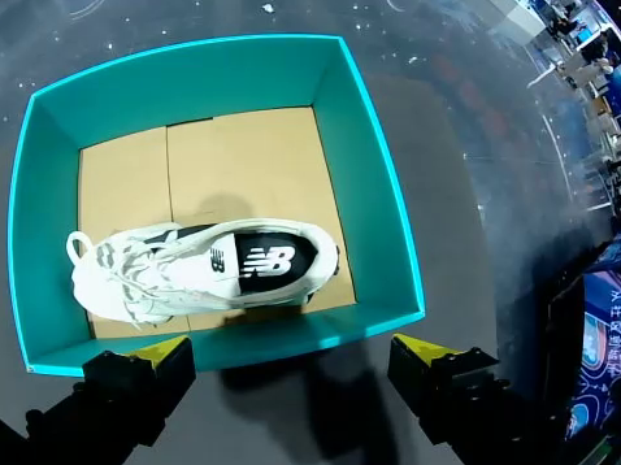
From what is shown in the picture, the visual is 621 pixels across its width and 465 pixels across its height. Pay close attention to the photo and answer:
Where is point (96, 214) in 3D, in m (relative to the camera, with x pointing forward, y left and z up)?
(0.282, 0.278, 0.026)

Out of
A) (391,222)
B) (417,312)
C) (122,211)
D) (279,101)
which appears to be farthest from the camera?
(279,101)

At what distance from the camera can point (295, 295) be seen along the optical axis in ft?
0.749

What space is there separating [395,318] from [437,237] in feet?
0.783

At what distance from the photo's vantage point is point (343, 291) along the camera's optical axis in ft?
1.114

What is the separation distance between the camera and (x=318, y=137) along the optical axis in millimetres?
373

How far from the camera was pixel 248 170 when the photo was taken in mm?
341

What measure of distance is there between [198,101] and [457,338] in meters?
0.514

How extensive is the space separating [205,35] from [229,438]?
2.105 ft

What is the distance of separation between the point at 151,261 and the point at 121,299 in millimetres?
52

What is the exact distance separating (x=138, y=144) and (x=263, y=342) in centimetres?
30.4

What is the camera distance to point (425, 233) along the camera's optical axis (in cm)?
39.4

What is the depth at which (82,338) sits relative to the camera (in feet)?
0.754

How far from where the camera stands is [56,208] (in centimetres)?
22.2

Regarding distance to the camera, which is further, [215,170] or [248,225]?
[215,170]

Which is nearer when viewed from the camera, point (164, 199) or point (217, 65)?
point (217, 65)

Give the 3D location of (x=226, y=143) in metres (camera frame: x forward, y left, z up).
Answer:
(0.340, 0.109, 0.119)

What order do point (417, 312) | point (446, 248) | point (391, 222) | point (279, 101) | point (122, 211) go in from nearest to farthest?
point (417, 312) → point (391, 222) → point (122, 211) → point (279, 101) → point (446, 248)

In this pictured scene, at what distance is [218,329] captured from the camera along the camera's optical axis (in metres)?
0.286

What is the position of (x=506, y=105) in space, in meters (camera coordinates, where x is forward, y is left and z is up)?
(1.659, -1.611, 1.039)

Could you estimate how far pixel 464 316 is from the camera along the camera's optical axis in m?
0.388

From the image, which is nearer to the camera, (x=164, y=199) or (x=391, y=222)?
(x=391, y=222)

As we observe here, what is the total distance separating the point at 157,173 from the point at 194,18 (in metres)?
0.348
